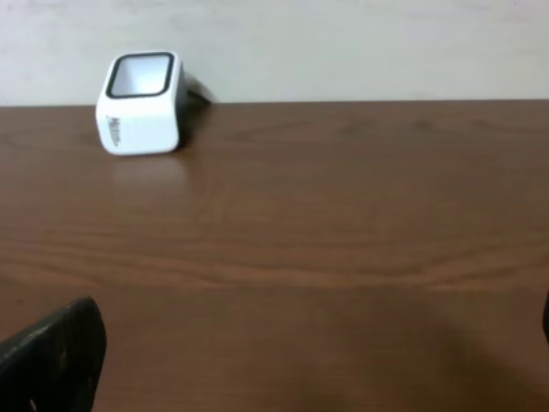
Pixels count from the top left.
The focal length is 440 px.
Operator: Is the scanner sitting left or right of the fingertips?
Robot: Left.
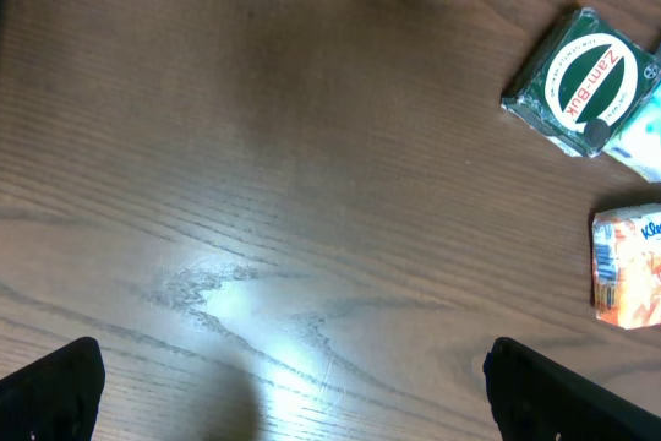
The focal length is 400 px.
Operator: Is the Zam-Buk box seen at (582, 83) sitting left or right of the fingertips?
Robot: Right.
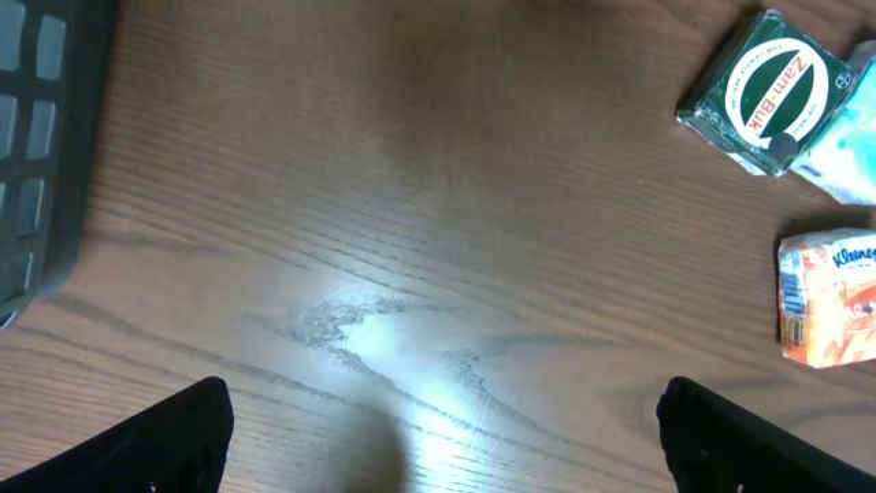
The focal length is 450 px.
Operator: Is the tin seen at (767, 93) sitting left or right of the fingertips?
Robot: Right.
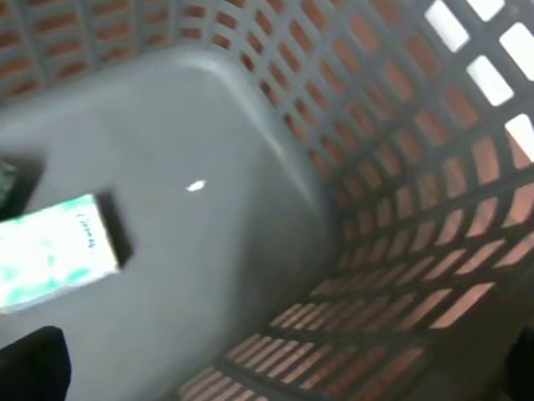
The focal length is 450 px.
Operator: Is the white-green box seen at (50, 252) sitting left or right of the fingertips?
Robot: Left.
